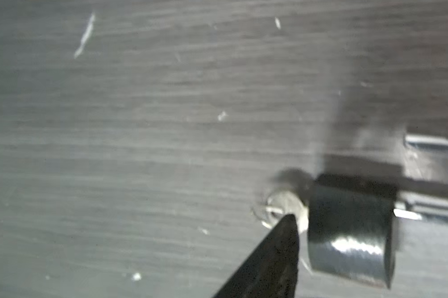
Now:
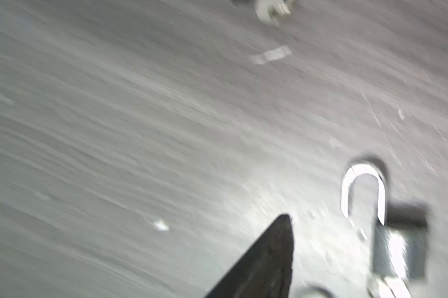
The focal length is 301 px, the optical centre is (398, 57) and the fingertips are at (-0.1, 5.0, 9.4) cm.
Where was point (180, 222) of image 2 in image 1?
[146, 268]
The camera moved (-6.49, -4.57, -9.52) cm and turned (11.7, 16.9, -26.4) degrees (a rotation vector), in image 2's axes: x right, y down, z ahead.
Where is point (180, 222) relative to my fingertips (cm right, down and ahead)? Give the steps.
Match in image 1: (146, 268)
Lens distortion: small
Without the rotation = (146, 268) rotated by (-11.7, -16.9, 26.4) degrees = (-312, 246)
Disparity in x = -312 - 180 = -492 px
Pixels from centre = -312 - 398 = -710 px
Depth = (focal length × move right - pixels from centre × move ahead) / disparity = (301 × (-6.49) - (-710) × (-9.52)) / (-492) = (-1953.49 - 6759.2) / (-492) = -8712.69 / (-492) = 17.7 cm
Right of the camera ≈ -12.8 cm
Down from the camera ≈ 9.2 cm
From the fingertips = (right, down, depth) - fingertips = (-12.8, 9.2, 17.7) - (-0.1, 5.0, 9.4) = (-12.7, 4.2, 8.3) cm
Between the fingers? no
